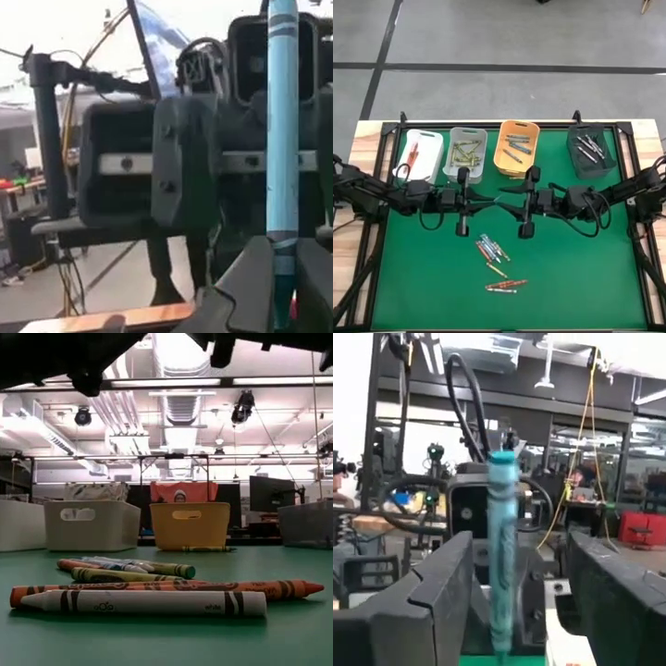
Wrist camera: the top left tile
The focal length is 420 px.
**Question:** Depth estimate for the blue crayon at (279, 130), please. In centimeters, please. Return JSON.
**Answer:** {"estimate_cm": 10}

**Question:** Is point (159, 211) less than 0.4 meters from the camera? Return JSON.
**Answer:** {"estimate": true}

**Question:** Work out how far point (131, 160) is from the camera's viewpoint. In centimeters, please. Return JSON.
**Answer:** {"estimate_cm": 21}

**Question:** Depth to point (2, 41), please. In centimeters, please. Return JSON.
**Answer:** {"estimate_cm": 414}

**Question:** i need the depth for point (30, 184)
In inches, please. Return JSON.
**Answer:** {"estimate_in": 191}

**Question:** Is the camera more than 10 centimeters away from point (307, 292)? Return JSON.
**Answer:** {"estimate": false}

